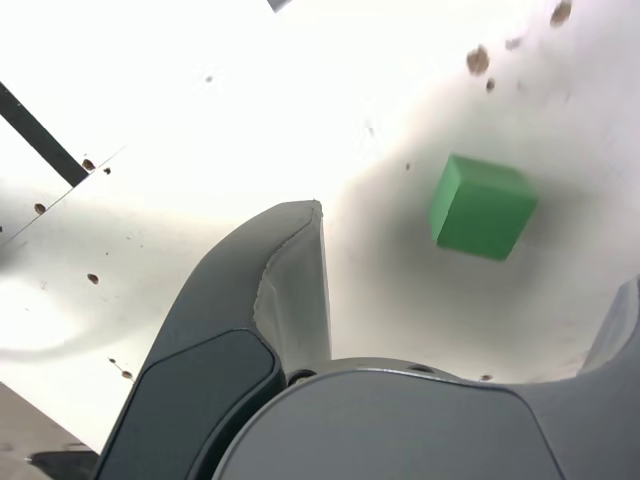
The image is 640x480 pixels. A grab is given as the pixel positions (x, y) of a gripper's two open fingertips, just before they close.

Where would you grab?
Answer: [[415, 217], [540, 185]]

